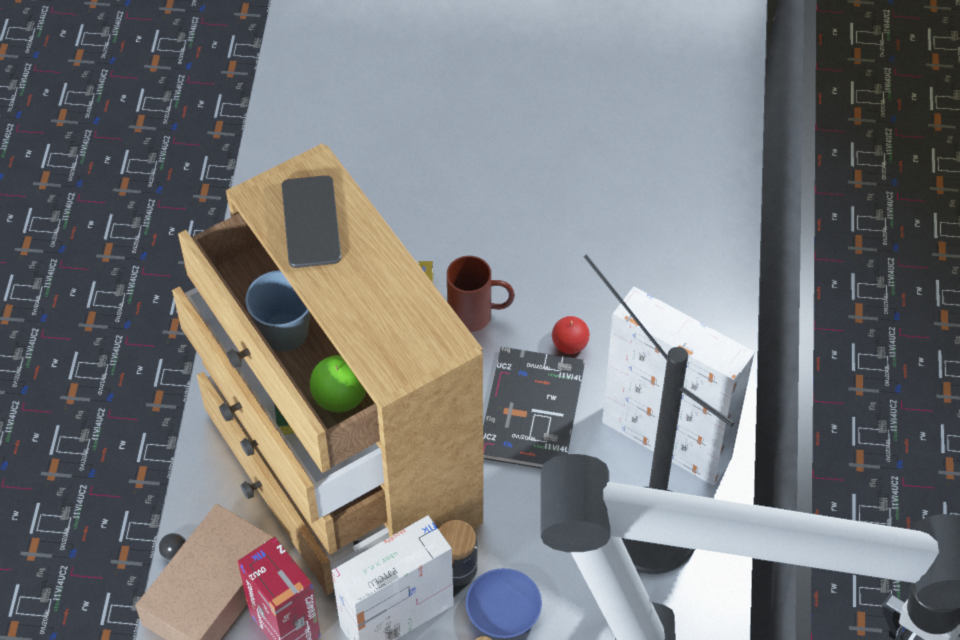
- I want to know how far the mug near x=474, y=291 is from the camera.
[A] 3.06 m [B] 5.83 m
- [A]
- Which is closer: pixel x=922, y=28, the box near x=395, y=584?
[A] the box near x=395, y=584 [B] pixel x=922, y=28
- [A]
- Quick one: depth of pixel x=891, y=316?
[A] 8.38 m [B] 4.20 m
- [B]
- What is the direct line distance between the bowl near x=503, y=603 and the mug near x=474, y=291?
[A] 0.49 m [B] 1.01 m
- [A]
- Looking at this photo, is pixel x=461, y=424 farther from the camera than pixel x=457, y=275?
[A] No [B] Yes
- [A]
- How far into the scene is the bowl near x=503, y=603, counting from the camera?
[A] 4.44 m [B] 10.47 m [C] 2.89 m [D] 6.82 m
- [C]
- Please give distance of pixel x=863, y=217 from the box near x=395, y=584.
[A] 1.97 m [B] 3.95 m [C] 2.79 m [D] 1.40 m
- [A]
